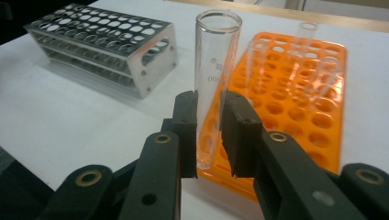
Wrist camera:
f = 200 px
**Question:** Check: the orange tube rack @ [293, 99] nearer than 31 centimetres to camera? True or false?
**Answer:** True.

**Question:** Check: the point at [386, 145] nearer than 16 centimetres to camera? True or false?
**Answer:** False.

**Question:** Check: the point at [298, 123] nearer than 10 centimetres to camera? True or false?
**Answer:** False.

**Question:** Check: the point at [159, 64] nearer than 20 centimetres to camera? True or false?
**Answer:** False.

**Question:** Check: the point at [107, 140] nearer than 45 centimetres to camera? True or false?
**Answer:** True.

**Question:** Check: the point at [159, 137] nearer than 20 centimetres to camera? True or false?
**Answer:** True.

